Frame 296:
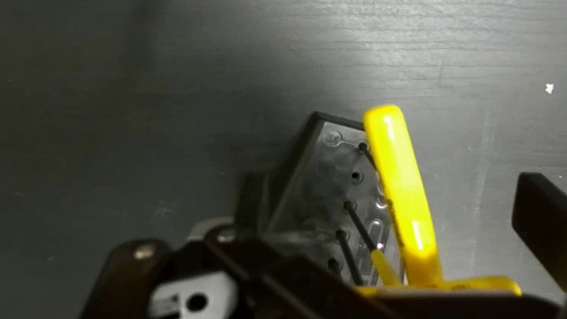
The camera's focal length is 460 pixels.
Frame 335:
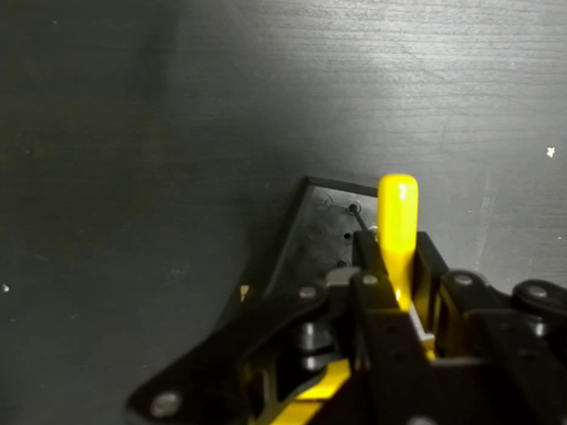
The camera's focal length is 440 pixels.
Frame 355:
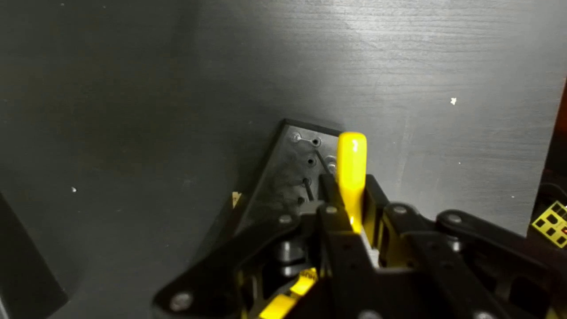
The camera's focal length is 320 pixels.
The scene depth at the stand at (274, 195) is 0.26 m.
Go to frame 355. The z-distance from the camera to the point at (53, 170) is 0.27 m.
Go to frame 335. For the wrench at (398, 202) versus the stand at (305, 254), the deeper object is the stand.
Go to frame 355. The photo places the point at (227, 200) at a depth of 0.29 m.
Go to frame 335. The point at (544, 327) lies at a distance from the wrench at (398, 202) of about 0.06 m.
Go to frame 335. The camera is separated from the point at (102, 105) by 0.24 m.
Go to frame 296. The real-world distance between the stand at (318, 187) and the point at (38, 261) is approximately 0.16 m.
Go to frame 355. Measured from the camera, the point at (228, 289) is 0.09 m away.
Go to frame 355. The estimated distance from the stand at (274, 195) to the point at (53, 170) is 0.19 m.
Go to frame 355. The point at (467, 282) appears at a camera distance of 0.08 m.
